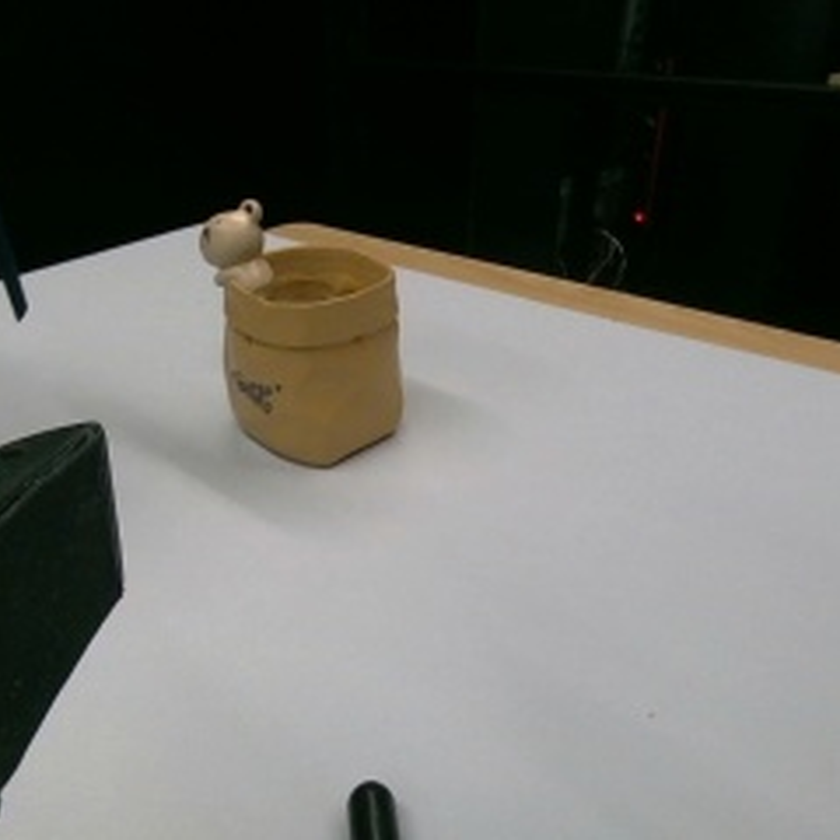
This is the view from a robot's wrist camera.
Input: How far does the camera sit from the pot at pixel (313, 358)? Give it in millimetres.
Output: 307 mm.
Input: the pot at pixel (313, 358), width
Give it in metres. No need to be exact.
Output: 0.07 m.
